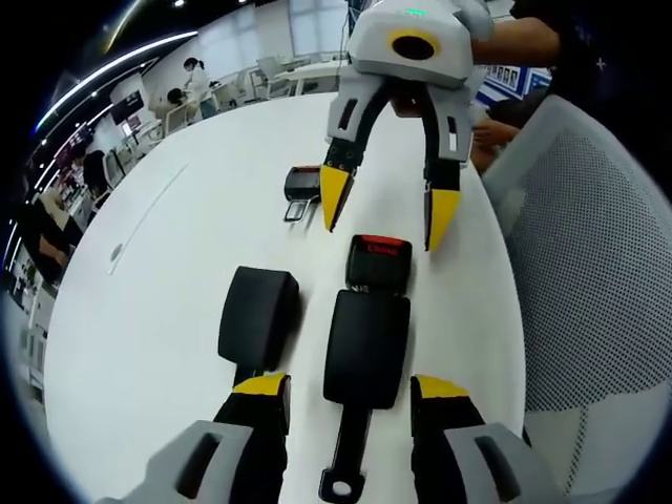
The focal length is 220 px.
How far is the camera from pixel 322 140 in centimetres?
32.9

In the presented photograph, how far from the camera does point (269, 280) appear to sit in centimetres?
16.0

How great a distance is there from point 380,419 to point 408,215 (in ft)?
0.64

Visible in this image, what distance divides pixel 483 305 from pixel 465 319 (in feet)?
0.08

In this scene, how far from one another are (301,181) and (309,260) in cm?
9.8

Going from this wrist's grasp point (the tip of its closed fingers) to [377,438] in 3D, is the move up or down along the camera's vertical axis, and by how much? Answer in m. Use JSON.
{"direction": "down", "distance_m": 0.065}

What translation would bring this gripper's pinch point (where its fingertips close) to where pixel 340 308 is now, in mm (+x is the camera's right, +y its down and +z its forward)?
(-6, -31, 30)

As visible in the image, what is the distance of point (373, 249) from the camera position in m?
0.17

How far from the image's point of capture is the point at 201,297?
0.19m

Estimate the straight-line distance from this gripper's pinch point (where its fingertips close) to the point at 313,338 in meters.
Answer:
0.06

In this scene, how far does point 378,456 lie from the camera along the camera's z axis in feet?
0.38

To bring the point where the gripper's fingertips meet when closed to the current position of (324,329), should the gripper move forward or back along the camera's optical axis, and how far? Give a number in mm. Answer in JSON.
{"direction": "forward", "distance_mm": 55}

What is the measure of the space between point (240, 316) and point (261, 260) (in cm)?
7.3

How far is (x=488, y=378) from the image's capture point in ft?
0.45

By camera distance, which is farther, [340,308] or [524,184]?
[524,184]

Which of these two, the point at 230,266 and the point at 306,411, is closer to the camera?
the point at 306,411

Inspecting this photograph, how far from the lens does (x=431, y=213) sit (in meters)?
0.15

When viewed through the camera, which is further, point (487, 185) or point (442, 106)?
point (487, 185)

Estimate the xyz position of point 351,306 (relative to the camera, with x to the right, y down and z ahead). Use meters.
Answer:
(0.004, 0.026, 0.145)

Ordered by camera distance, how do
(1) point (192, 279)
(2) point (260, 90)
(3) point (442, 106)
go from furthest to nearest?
(2) point (260, 90) → (1) point (192, 279) → (3) point (442, 106)

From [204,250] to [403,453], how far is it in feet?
0.91

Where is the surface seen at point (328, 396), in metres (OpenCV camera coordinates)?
(-0.011, 0.083, 0.126)

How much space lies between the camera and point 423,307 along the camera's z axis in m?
0.18

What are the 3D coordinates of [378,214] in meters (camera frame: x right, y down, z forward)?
(0.036, -0.056, 0.230)

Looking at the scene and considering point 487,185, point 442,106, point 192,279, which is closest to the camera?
point 442,106

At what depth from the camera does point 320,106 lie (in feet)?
1.45

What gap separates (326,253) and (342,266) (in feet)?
0.07
